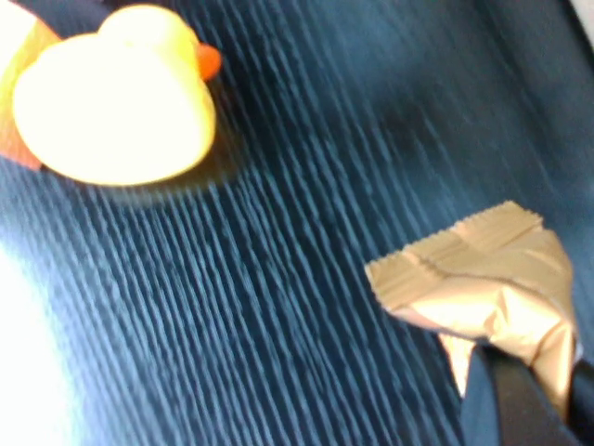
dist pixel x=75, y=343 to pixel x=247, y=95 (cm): 9.6
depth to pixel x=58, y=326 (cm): 17.9
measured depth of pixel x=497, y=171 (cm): 17.8
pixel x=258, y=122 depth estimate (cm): 18.4
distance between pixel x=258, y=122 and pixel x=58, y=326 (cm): 9.1
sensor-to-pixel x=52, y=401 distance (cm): 17.7
